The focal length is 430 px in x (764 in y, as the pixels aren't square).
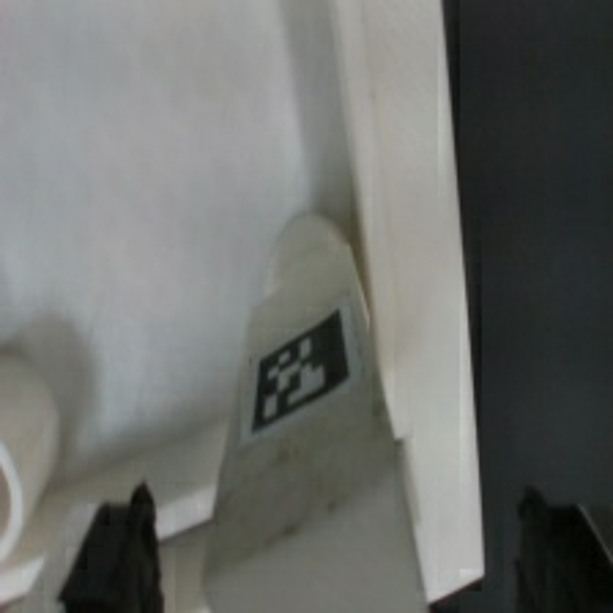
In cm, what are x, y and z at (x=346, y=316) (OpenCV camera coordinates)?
(0.8, 0.2, 9.7)

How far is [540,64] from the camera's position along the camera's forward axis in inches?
5.73

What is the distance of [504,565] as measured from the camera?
0.602ft

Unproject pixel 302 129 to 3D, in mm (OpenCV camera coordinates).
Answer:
(-3, -32, 143)

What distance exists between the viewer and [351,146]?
0.394 ft

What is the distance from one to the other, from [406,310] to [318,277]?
0.029 metres

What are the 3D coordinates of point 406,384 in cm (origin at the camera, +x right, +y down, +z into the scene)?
(2.9, 1.4, 13.3)

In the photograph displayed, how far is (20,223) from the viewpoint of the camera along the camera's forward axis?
0.146 meters

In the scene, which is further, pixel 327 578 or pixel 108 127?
pixel 108 127

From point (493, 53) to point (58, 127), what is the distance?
0.143 metres

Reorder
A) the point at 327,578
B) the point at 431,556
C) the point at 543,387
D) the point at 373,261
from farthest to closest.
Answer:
the point at 543,387 > the point at 431,556 > the point at 373,261 > the point at 327,578

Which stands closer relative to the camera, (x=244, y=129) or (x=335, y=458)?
(x=335, y=458)

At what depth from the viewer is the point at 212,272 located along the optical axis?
0.498 ft

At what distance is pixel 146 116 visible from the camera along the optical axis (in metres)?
0.141

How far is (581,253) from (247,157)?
122mm

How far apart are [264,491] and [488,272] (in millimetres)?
116

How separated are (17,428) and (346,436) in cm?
13.1

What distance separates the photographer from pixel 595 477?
0.178m

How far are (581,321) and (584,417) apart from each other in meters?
0.024

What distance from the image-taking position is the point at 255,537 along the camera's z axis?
0.065 metres

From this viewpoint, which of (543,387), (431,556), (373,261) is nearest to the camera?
(373,261)

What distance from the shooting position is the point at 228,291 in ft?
0.502

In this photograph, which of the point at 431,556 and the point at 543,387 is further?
the point at 543,387
